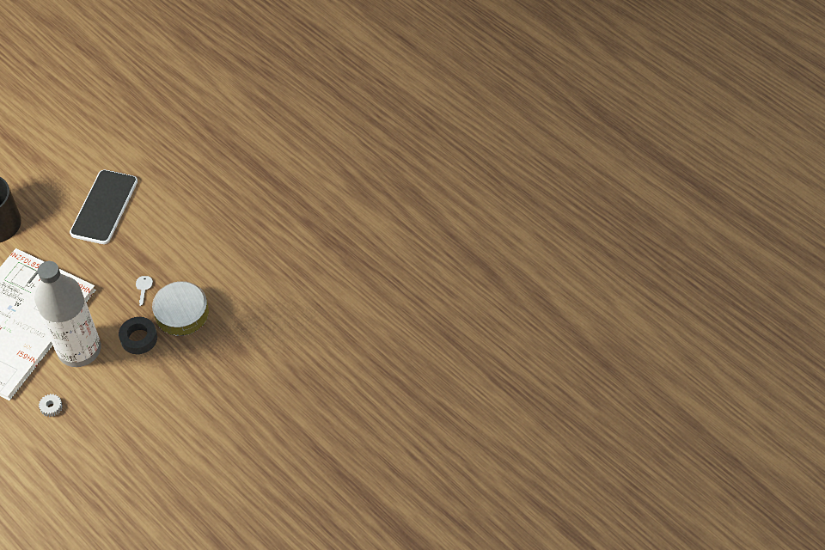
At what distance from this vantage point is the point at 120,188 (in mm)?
2323

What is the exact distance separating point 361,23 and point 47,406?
0.922m

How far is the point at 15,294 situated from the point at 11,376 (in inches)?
5.96

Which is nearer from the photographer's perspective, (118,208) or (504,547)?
(504,547)

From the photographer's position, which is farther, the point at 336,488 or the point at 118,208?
the point at 118,208

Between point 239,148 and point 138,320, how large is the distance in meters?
0.384

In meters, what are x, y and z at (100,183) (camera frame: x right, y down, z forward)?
(-0.526, -0.154, 2.329)

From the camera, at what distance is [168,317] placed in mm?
2149

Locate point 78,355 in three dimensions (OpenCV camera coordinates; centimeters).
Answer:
(-51.0, 12.3, 211.4)

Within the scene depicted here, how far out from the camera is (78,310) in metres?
2.036

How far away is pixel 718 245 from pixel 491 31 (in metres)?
0.597

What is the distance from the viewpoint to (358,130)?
2.402 meters

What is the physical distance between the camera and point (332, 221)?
229.4cm

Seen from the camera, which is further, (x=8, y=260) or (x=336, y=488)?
(x=8, y=260)

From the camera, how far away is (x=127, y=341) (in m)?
2.144

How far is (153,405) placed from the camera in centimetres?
210.4

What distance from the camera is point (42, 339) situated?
2.154 meters
